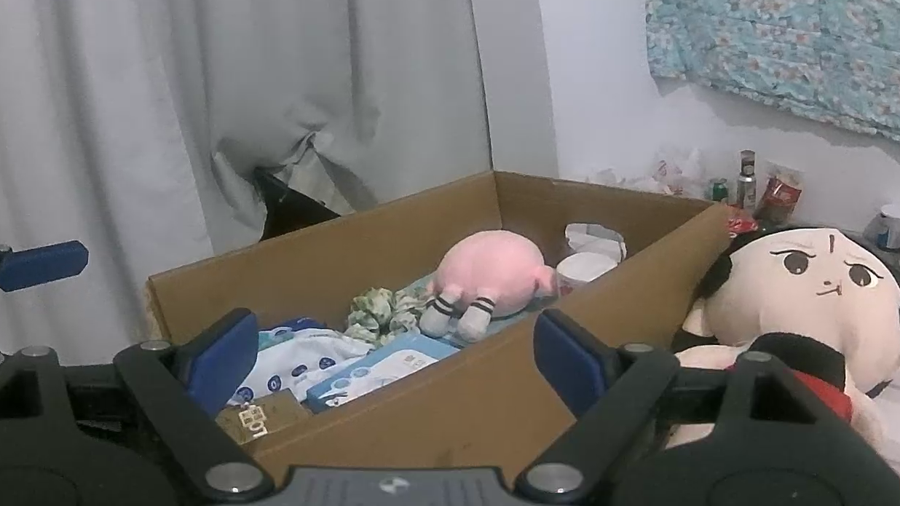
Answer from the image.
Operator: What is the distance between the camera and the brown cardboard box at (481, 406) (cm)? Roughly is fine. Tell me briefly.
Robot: The camera is separated from the brown cardboard box at (481, 406) by 25 cm.
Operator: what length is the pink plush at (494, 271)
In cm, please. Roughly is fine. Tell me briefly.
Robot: The physical length of the pink plush at (494, 271) comes to roughly 12 cm.
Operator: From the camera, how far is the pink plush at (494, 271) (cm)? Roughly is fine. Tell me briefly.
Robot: Looking through the camera, the pink plush at (494, 271) is about 46 cm away.
